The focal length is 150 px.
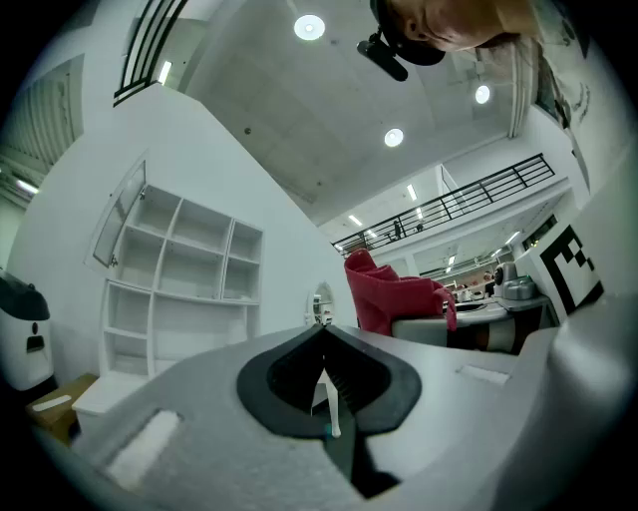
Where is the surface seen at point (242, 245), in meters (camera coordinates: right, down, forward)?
(-0.715, -0.076, 1.274)

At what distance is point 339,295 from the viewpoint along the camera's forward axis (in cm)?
222.4

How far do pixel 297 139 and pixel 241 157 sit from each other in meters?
2.971

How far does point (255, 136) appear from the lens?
3.325 m

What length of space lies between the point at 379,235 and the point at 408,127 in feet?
11.404

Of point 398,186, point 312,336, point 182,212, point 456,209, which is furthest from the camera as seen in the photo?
point 398,186

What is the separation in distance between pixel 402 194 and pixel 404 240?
2451 millimetres

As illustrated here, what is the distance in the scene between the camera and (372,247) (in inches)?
188.04

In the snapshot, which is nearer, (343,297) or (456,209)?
(343,297)

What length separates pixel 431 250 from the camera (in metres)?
3.476

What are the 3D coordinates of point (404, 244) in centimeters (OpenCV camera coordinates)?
(223.2, -25.2, 376.7)

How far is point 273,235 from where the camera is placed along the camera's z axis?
1609 mm

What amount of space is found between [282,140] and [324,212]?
282.9 cm

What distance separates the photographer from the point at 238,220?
106.4cm

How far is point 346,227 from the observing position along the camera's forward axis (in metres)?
6.053

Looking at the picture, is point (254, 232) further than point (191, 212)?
Yes

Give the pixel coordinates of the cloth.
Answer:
[395,297]

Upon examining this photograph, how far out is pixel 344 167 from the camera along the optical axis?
4518 millimetres
